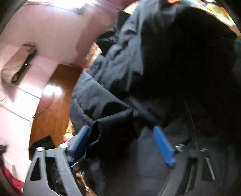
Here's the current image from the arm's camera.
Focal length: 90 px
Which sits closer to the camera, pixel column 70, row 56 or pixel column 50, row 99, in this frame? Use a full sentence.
Weighing pixel column 70, row 56 against pixel column 50, row 99 for camera distance, the nearer is pixel column 50, row 99.
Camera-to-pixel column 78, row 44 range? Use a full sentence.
As far as I can tell, pixel column 78, row 44 is 102.9 centimetres from the camera.
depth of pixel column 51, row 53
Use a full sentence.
Pixel column 51, row 53 is at a depth of 105.3 centimetres.
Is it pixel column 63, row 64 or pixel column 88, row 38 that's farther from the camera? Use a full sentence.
When pixel column 63, row 64 and pixel column 88, row 38 are compared by camera distance, the farther is pixel column 63, row 64.
